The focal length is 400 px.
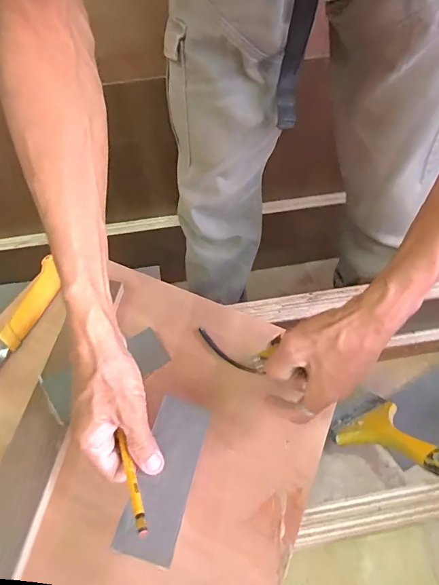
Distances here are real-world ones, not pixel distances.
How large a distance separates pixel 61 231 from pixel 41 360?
207 millimetres

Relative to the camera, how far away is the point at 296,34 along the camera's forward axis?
0.40 m

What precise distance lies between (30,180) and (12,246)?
689 mm

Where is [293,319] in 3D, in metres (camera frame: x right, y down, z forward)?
(0.097, 0.035, 0.520)

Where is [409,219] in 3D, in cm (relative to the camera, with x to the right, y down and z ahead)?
(24.4, -9.4, 50.8)

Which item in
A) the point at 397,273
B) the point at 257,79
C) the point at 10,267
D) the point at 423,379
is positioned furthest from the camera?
the point at 10,267

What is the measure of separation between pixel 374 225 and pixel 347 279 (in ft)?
0.67

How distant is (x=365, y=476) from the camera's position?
543 mm

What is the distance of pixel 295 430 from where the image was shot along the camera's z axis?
41.2 cm

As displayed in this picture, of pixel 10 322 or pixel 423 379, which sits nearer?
pixel 10 322

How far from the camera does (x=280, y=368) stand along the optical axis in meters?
0.34

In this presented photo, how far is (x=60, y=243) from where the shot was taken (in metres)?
0.31

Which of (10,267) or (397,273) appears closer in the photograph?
(397,273)

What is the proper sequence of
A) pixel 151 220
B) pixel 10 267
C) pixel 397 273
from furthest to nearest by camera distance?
pixel 10 267, pixel 151 220, pixel 397 273

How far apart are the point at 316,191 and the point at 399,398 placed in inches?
25.43

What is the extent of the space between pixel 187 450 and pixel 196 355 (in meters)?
0.13

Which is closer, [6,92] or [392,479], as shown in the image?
[6,92]

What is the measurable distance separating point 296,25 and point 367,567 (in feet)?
2.06

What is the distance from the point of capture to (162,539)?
0.31 metres

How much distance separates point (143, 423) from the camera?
0.32 m

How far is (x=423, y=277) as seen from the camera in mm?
273

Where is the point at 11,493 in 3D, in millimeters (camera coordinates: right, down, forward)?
(-186, 181, 354)

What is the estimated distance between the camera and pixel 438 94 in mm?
420
